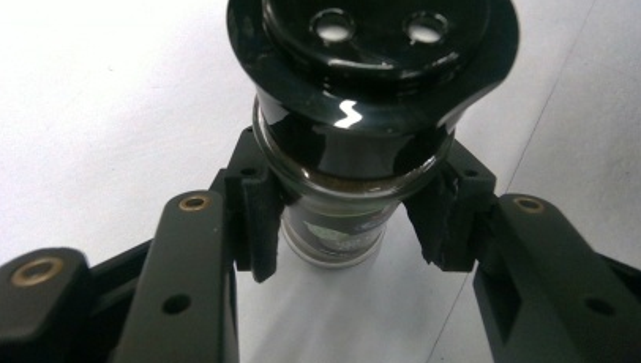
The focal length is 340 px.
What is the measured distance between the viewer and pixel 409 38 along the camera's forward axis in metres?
0.037

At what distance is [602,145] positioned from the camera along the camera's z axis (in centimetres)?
16.1

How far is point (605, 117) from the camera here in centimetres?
16.8

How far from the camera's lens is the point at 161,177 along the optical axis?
5.89 inches

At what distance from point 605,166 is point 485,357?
10.6cm

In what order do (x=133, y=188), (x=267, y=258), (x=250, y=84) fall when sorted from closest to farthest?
(x=267, y=258) < (x=133, y=188) < (x=250, y=84)

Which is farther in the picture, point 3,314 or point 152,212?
point 152,212

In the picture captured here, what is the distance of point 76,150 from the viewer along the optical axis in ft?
0.506

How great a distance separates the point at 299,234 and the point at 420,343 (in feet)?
0.222

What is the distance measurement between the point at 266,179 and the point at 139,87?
14.3 centimetres

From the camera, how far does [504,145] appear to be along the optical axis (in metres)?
0.160

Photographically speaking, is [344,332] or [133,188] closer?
[344,332]

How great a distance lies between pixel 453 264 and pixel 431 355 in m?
0.075

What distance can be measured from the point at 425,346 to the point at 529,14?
19.0cm

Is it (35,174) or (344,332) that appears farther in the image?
(35,174)

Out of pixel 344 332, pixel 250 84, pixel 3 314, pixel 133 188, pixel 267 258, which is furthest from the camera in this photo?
pixel 250 84

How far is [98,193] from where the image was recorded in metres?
0.146

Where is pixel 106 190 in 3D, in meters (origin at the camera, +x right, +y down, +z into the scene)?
(-0.092, 0.004, 0.147)

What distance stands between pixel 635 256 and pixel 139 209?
0.207 metres

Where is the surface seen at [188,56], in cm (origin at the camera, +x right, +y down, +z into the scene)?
(-6.9, -6.5, 17.8)

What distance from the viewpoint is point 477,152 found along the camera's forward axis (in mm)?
158

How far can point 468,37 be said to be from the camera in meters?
0.037

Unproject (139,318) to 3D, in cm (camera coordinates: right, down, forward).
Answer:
(-1.7, 1.3, 3.2)
